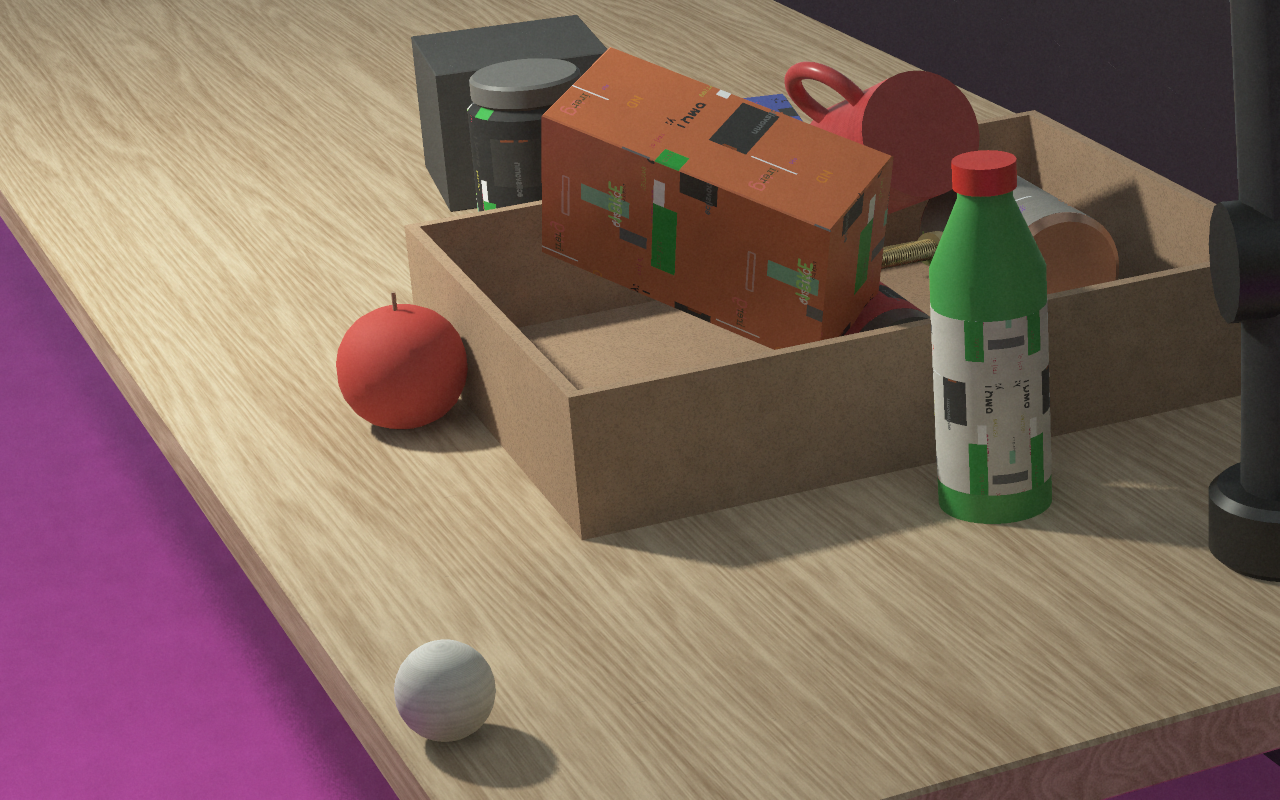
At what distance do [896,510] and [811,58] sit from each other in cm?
84.0

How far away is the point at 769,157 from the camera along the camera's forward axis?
55.43 inches

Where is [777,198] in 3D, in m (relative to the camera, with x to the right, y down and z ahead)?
(0.068, -0.100, 1.386)

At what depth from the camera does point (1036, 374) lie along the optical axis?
4.334 ft

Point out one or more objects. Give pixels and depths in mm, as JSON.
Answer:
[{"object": "box", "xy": [713, 203], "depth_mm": 1401}, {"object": "ball", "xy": [444, 690], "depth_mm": 1160}]

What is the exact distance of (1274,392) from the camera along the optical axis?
1.240 m

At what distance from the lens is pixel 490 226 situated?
1.609 m

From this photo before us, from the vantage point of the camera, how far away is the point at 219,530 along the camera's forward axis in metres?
1.465

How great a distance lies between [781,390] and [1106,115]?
3.521 feet

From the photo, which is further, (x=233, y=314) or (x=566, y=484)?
(x=233, y=314)

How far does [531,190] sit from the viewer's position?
1.689 metres

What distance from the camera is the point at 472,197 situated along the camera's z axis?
1.858 meters

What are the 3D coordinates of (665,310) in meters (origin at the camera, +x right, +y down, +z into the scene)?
(0.015, -0.053, 1.643)

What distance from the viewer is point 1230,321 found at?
1.233 meters

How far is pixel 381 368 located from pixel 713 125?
8.59 inches

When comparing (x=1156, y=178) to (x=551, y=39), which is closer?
(x=1156, y=178)

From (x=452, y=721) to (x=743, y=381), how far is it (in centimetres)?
27.7

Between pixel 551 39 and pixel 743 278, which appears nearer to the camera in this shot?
pixel 743 278
